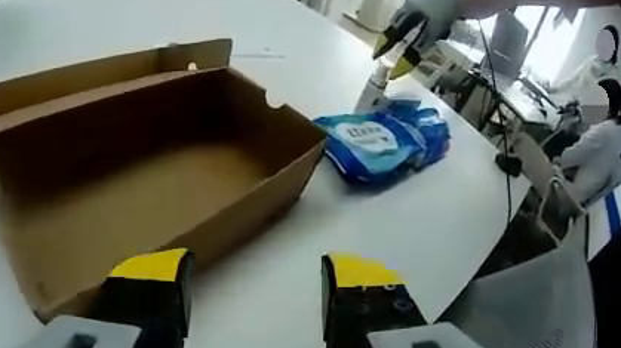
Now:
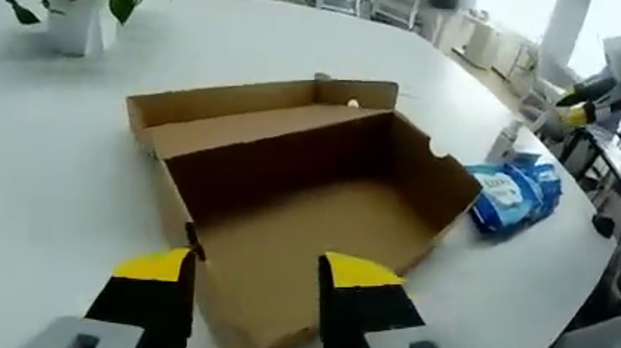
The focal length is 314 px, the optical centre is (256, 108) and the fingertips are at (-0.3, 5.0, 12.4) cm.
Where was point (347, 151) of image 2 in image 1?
[179, 114]
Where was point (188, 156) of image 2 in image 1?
out of view
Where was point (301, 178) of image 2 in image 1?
[132, 147]
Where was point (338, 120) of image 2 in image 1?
[160, 81]
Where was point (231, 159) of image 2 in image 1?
[45, 134]
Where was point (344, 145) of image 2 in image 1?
[174, 108]
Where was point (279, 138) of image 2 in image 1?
[90, 105]
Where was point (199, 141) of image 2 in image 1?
[13, 121]
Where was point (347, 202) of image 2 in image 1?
[184, 166]
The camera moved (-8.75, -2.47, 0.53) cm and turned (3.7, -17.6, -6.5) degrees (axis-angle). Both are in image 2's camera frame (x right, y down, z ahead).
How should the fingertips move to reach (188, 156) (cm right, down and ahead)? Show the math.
In image 1: out of view, so can't triangulate
Depth ≈ 24.4 cm
Right of the camera = (x - centre x) · depth / focal length = (188 - 256) · 24.4 / 314 = -5.3 cm
Down from the camera = (y - centre y) · depth / focal length = (156 - 108) · 24.4 / 314 = 3.7 cm
Offset = (right, down, depth) - fingertips = (-5.3, 3.7, 24.4) - (-0.3, 5.0, 12.4) = (-5.0, -1.3, 12.0) cm
Would the fingertips close on that exact spot? no
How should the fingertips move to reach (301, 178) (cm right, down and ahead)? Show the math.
In image 1: (132, 147)
Lens distortion: too large to triangulate
Depth ≈ 34.5 cm
Right of the camera ≈ 5.0 cm
Down from the camera ≈ 7.9 cm
Offset = (right, down, depth) - fingertips = (5.0, 7.9, 34.5) - (-0.3, 5.0, 12.4) = (5.3, 2.9, 22.1) cm
Would the fingertips close on that exact spot? no
